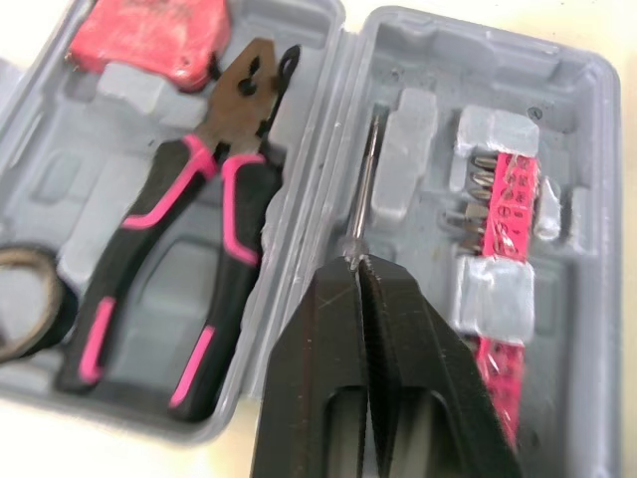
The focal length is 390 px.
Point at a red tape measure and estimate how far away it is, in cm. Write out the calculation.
Position in the image: (149, 34)
Endpoints: (70, 46), (225, 46)
Apparent span = 225 - 70 = 155 px
Physical span ≈ 6.7 cm
Distance = focal length * physical span / apparent span = 390 * 6.7 / 155 = 16.9 cm
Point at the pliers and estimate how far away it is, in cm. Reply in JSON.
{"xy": [242, 204], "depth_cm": 15.0}
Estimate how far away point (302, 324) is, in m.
0.07
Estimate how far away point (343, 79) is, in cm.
17.0
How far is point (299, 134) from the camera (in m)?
0.16
